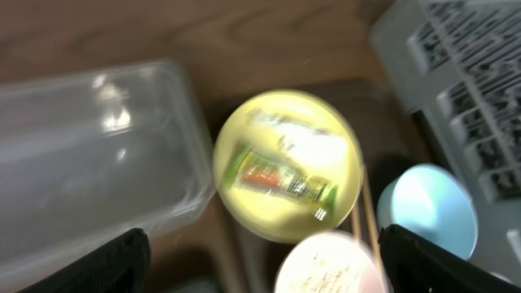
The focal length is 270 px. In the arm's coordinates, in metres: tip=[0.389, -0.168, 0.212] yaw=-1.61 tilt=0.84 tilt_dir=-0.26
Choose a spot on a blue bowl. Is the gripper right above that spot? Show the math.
Blue bowl: pixel (426, 200)
Spot straight below the gripper: (212, 243)
Gap right in the image ≈ 0.286 m
Gap up in the image ≈ 0.059 m
Image right, in the arm's axes = (cos(yaw), sin(yaw)) = (cos(-1.61), sin(-1.61)) = (-0.039, -0.999)
Image up, in the arm's axes = (-sin(yaw), cos(yaw)) = (0.999, -0.039)
Move = gap right × image right + gap up × image up = 0.286 × (-0.039, -0.999) + 0.059 × (0.999, -0.039) = (0.048, -0.288) m
Goal = tip + move = (0.389, -0.168) + (0.048, -0.288) = (0.437, -0.456) m
Distance to move = √(0.048² + (-0.288)²) = 0.292 m
Lined up (within 0.02 m)? 0.292 ≥ 0.02, so no
